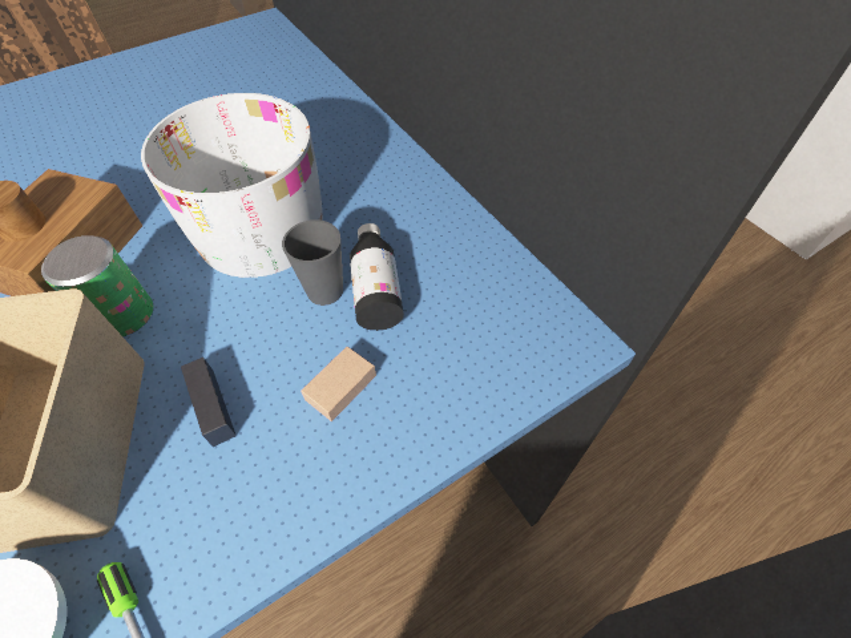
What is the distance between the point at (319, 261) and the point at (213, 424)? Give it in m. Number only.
0.21
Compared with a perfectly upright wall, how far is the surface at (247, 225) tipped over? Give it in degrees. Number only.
2
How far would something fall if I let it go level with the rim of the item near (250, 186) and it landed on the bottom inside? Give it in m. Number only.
0.15
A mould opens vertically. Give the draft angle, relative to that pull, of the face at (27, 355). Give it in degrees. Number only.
0
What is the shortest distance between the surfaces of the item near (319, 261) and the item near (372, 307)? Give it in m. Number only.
0.01
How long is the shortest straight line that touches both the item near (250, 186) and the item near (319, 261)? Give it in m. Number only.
0.02
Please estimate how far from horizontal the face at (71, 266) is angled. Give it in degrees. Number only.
0
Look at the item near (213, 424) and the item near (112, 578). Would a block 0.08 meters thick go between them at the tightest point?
Yes
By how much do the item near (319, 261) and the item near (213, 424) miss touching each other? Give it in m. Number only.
0.14
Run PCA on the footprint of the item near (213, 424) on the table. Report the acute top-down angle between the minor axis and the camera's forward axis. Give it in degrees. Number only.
61
